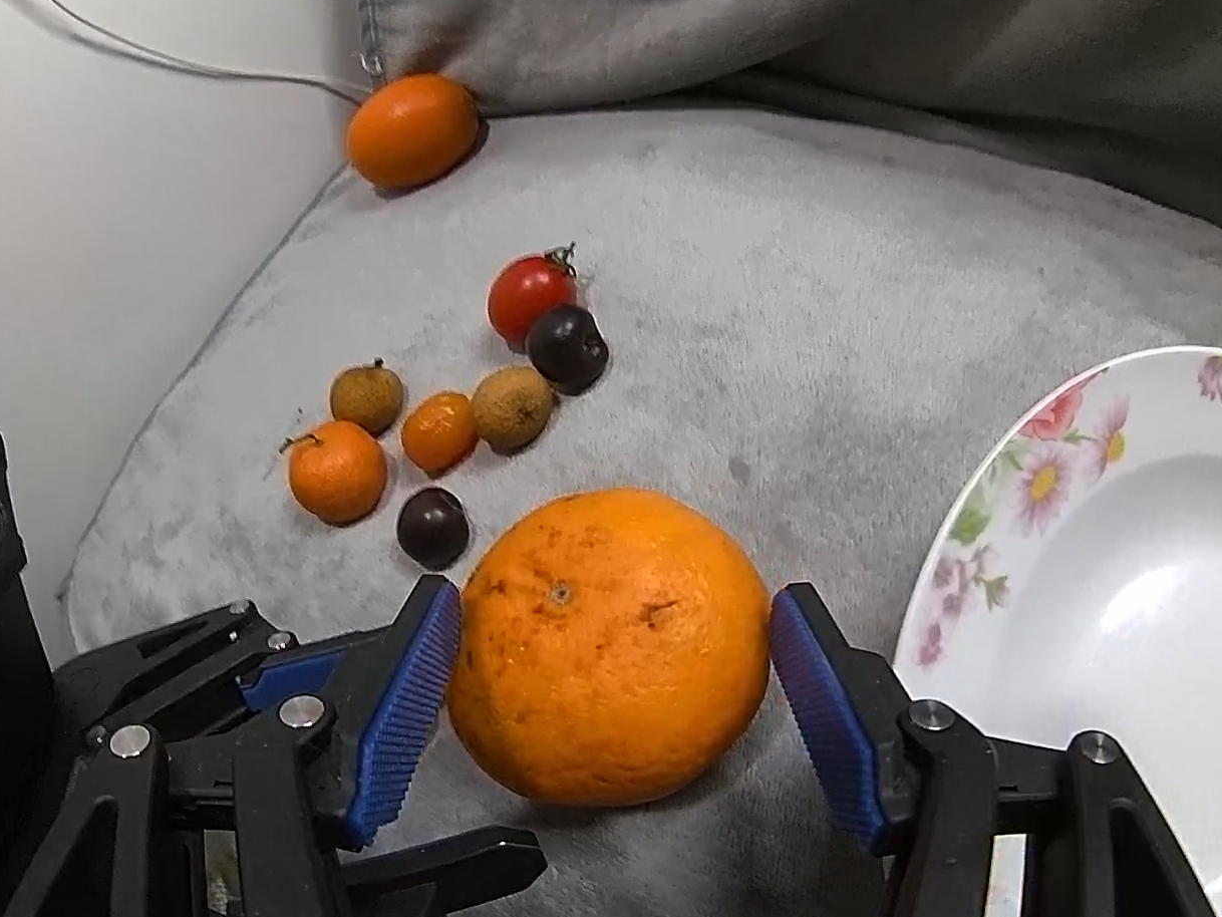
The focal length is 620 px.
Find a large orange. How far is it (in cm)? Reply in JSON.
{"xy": [612, 653], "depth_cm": 10.7}
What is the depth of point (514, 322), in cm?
21.4
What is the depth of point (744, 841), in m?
0.120
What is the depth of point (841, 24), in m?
0.190
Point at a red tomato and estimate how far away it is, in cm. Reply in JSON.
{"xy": [534, 282], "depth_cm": 21.0}
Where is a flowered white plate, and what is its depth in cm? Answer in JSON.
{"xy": [1114, 554], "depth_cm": 11.3}
